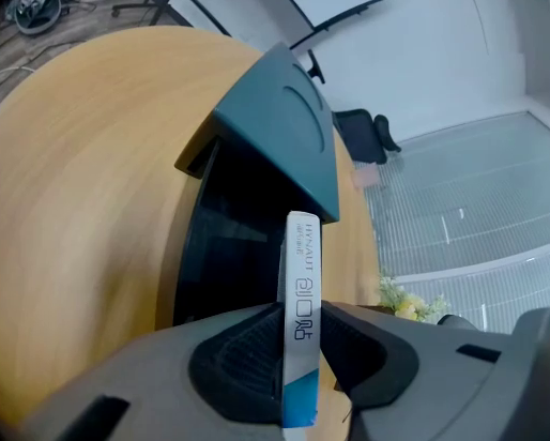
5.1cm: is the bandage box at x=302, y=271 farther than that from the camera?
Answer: yes
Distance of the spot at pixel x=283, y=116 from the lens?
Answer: 12.3cm
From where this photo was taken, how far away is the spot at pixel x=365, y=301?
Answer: 40.5cm
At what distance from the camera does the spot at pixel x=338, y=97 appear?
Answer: 103.9cm
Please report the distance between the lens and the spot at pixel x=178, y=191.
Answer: 11.7cm
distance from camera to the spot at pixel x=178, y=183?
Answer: 11.8cm
